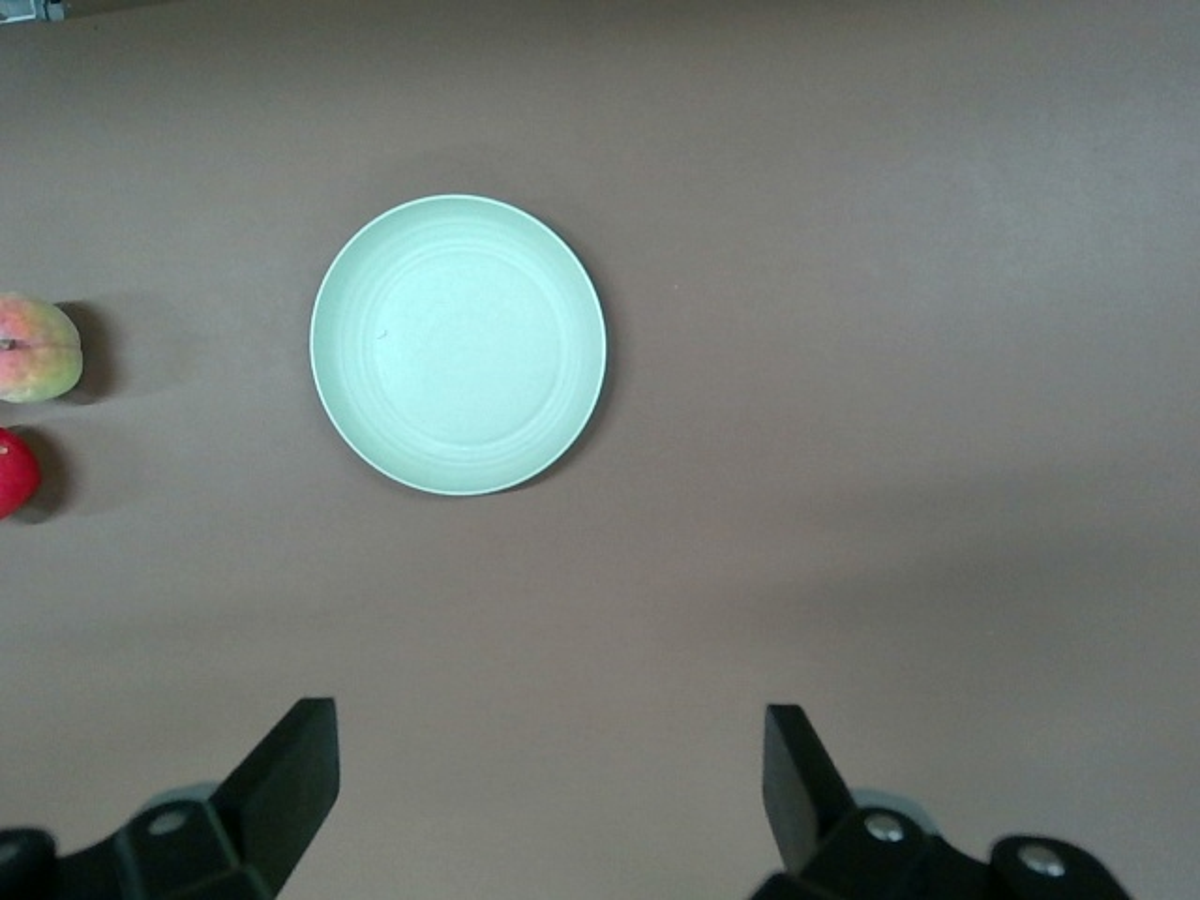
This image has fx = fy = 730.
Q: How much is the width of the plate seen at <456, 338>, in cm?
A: The plate seen at <456, 338>: about 22.6 cm.
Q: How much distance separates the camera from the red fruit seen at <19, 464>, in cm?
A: Looks like 55.3 cm.
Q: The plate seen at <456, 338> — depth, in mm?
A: 572 mm, roughly.
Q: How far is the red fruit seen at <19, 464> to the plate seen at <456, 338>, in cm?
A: I'd say 34.9 cm.
